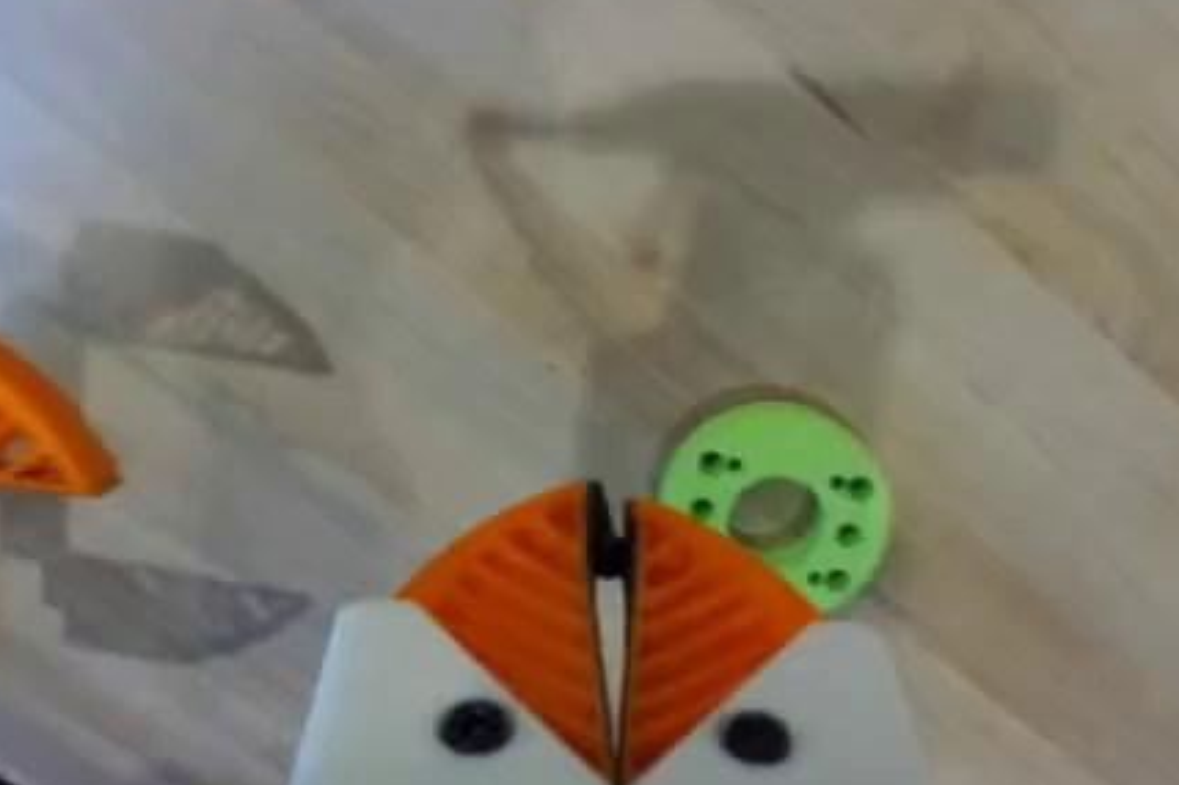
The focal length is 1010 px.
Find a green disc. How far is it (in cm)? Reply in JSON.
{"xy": [778, 502], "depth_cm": 40.5}
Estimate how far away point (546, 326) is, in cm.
38.8
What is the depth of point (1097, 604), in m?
0.423
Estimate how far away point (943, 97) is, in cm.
36.1
